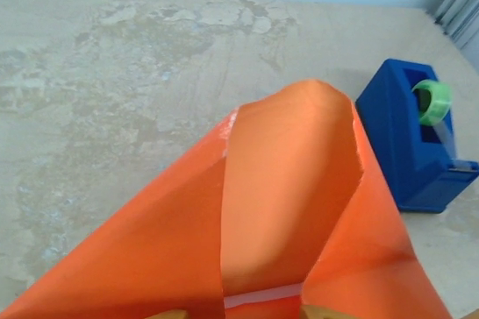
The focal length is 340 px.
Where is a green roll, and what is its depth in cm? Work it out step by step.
Location: (432, 94)
Edges: (429, 79), (438, 122)
Span in the image = √((438 − 429)² + (122 − 79)²) = 44 px
Real span ≈ 4.4 cm
Distance from the camera = focal length × real span ÷ span in the image = 340 × 4.4 ÷ 44 = 34.0 cm
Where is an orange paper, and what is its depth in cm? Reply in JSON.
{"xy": [279, 200], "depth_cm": 8.9}
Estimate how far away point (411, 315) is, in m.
0.114
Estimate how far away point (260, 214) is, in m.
0.088
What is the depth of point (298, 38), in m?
0.455
